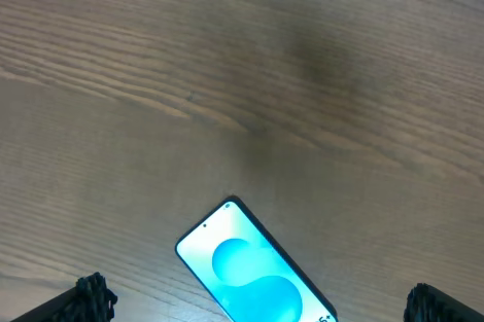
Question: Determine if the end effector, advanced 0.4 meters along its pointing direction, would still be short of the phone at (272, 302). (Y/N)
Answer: N

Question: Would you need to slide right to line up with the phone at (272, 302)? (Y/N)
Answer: Y

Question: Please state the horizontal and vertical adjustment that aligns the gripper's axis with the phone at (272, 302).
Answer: right by 0.014 meters, then down by 0.161 meters

